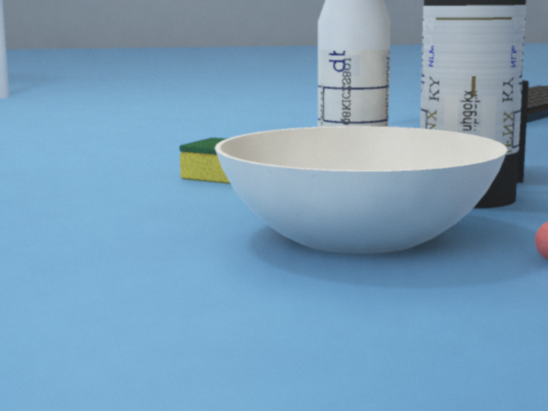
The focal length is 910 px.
**Question:** how far away is the spot at column 449, row 52 from the bowl at column 360, row 196
**Answer:** Straight line: 8.2 in.

**Question:** i need the depth for the spot at column 449, row 52
**Answer:** 26.4 in, roughly.

**Question:** Estimate depth: the spot at column 516, row 247.
**Answer:** Somewhere near 22.7 in.

**Question:** Depth check: is the spot at column 531, row 64 in front of the bowl at column 360, row 196 from the camera's point of view?
**Answer:** No

